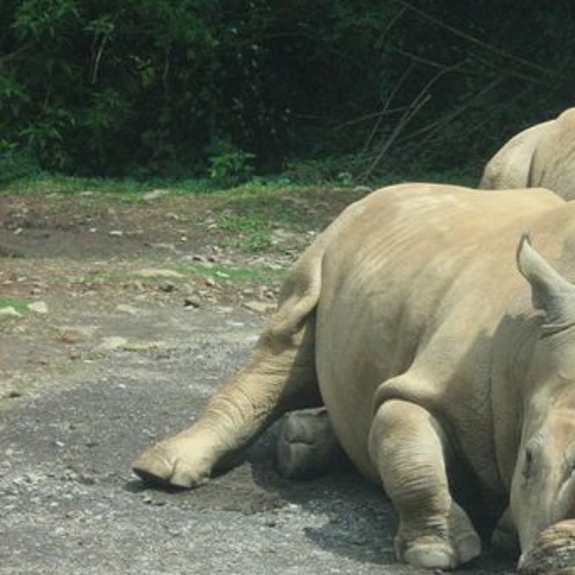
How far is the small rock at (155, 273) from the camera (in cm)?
2648.4
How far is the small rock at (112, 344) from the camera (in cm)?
2232.8
